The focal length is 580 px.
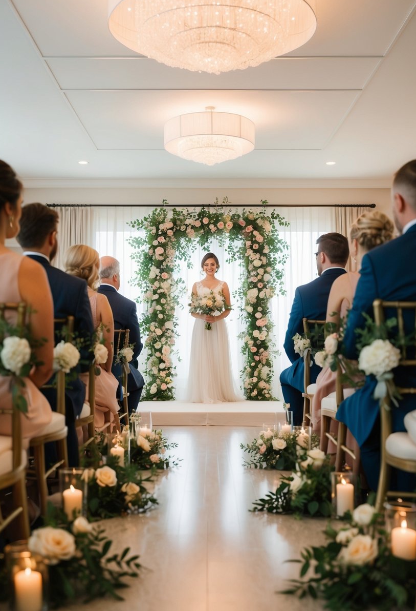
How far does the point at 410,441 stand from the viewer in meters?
2.36

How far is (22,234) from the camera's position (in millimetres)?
3267

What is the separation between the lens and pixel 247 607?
2.13m

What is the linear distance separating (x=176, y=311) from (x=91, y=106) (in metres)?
3.91

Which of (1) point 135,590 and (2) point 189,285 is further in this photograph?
(2) point 189,285

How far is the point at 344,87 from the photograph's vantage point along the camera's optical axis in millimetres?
5623

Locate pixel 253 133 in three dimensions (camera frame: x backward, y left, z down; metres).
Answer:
(-6.13, -0.47, -1.82)

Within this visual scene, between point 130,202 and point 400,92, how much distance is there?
4932 mm

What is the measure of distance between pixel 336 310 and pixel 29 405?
2.13 m

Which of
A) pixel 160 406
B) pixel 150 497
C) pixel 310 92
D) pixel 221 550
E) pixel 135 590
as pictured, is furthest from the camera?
pixel 160 406

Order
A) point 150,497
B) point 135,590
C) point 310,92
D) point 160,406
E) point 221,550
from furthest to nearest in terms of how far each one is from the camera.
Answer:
point 160,406
point 310,92
point 150,497
point 221,550
point 135,590

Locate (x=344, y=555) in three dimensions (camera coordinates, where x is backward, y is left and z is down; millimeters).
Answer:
(-2046, -480, 881)

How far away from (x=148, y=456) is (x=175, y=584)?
214 centimetres

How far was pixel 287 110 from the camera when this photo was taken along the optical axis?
6.25 meters

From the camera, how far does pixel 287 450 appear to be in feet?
14.3

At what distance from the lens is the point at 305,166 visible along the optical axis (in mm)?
8584

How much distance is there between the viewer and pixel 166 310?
9.01m

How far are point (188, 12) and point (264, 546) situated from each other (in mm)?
3120

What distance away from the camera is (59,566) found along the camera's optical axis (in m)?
2.13

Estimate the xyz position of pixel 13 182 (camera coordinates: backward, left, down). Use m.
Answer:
(-2.37, 0.79, -0.50)

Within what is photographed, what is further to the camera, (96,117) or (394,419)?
(96,117)

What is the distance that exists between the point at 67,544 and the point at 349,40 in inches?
169
